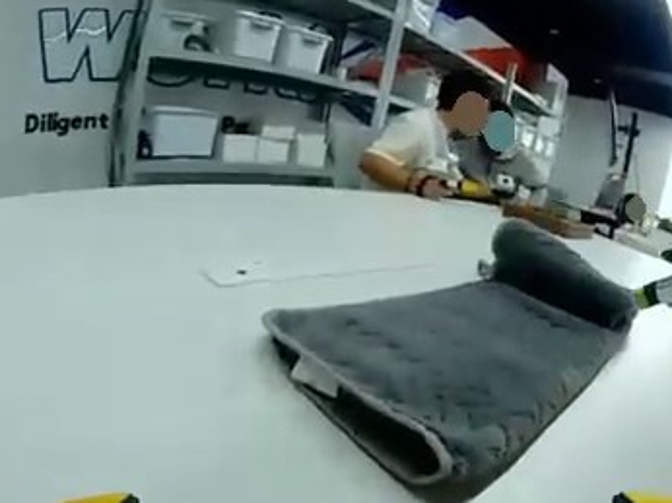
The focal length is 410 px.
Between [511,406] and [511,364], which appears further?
[511,364]

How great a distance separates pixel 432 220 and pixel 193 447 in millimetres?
824

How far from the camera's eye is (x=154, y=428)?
165 mm

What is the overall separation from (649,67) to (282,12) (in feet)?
13.237

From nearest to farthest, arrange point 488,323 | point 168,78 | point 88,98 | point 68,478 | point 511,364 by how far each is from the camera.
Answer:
point 68,478, point 511,364, point 488,323, point 88,98, point 168,78

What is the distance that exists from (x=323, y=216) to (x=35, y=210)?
51.1 centimetres

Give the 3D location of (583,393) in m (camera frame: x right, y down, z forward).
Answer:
(0.181, 0.098, 0.248)

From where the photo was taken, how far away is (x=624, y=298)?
34.9 centimetres

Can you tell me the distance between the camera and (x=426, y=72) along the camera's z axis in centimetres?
340.7

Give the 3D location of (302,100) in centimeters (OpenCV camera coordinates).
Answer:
(-26.7, -114.7, 295.8)

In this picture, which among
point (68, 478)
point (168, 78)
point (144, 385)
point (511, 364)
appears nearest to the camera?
point (68, 478)

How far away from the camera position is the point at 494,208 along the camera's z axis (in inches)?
60.85

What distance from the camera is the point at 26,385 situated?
169mm

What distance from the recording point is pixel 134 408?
175 millimetres

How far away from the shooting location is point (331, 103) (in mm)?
3080

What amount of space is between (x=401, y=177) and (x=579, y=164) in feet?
16.825

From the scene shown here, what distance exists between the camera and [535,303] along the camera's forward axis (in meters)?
0.406

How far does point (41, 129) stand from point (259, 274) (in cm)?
232.4

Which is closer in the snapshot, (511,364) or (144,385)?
(144,385)

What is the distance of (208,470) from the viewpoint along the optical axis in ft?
0.480

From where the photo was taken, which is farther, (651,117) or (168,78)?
(651,117)

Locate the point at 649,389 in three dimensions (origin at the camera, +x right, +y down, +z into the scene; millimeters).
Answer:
(267, 107, 261)

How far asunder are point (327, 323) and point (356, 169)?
1.543 metres
